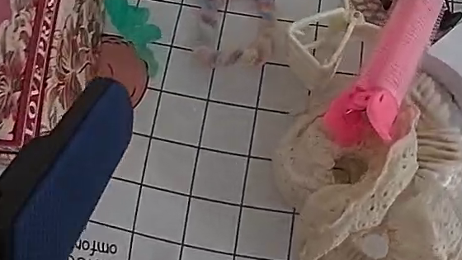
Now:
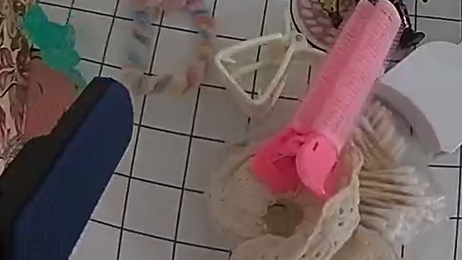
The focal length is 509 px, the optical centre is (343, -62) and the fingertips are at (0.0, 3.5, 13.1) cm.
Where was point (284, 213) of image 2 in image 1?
[345, 170]
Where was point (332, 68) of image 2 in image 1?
[389, 36]
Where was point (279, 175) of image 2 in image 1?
[346, 129]
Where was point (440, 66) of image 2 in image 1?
out of view
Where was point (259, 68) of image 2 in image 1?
[317, 47]
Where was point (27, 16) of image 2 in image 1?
[104, 0]
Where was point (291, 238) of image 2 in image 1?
[358, 183]
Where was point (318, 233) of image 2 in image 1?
[385, 175]
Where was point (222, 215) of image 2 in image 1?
[292, 172]
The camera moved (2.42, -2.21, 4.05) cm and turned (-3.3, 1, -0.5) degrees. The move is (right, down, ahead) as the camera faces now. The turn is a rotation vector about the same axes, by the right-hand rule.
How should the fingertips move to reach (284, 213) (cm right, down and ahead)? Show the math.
In image 1: (345, 170)
Lens distortion: too large to triangulate
Estimated depth ≈ 19.7 cm
Right of the camera ≈ -2.6 cm
Down from the camera ≈ 11.9 cm
From the fingertips = (right, down, depth) - fingertips = (-2.6, 11.9, 19.7) - (0.0, 3.5, 13.1) = (-2.6, 8.4, 6.6) cm
If I closed now, would that point be between the fingertips? no
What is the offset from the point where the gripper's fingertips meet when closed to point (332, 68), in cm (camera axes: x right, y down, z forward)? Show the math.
In image 1: (389, 36)
Lens distortion: small
With the camera's turn undone = (389, 36) rotated by (3.3, -1, 0.5) degrees = (379, 6)
Shift in y = 6 - 68 = -62 px
Pixels from centre = 6 - (-62) = 68 px
Depth = (focal length × move down - pixels from centre × move ahead) / shift = (509 × (-2.21) - 68 × 4.05) / (-62) = (-1124.89 - 275.4) / (-62) = -1400.29 / (-62) = 22.6 cm
Right of the camera = (x - centre x) × depth / focal length = (332 - 343) × 22.6 / 509 = -0.5 cm
Down from the camera = (y - centre y) × depth / focal length = (68 - (-62)) × 22.6 / 509 = 5.8 cm
From the fingertips = (right, down, depth) - fingertips = (-0.5, 5.8, 22.6) - (0.0, 3.5, 13.1) = (-0.5, 2.3, 9.5) cm
If I closed now, would that point be between the fingertips? no
